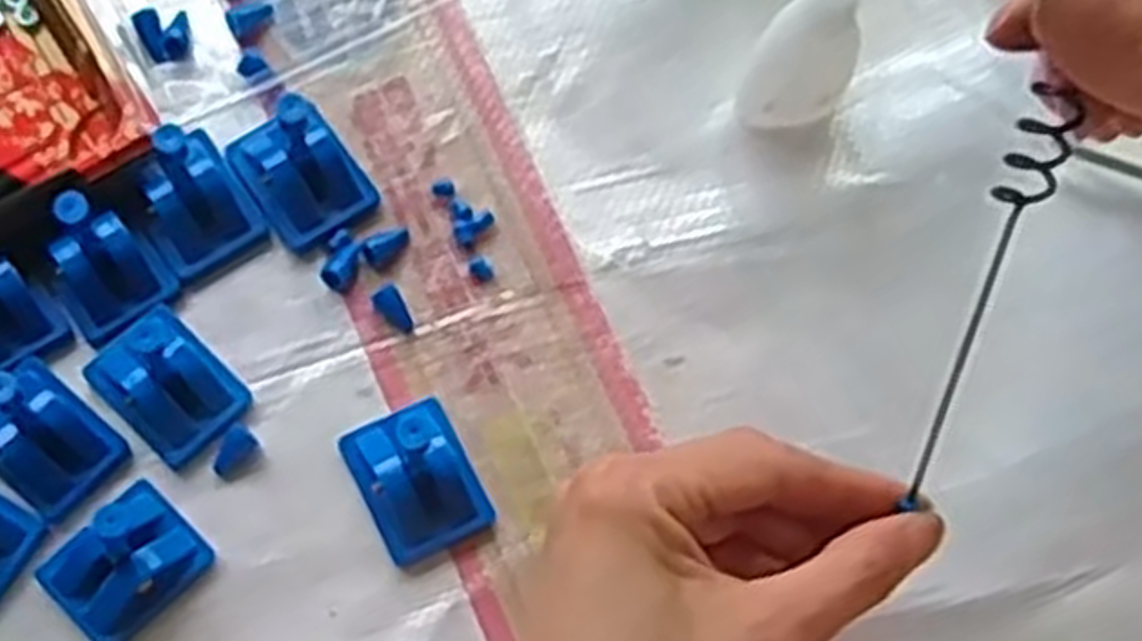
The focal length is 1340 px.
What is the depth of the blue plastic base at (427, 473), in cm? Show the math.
Edges: (384, 416), (452, 551)
Actual size: about 4.5 cm
Size in the image = sqrt((452 - 384)^2 + (551 - 416)^2) = 151 px
Distance from the camera = focal length * actual size / size in the image = 1340 * 4.5 / 151 = 39.9 cm
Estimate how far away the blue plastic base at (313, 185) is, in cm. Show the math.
Edges: (280, 99), (369, 221)
Actual size: about 4.6 cm
Size in the image = sqrt((369 - 280)^2 + (221 - 99)^2) = 151 px
Distance from the camera = focal length * actual size / size in the image = 1340 * 4.6 / 151 = 40.8 cm
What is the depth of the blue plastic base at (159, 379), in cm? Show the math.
Edges: (118, 336), (223, 440)
Actual size: about 4.5 cm
Size in the image = sqrt((223 - 118)^2 + (440 - 336)^2) = 148 px
Distance from the camera = focal length * actual size / size in the image = 1340 * 4.5 / 148 = 40.7 cm
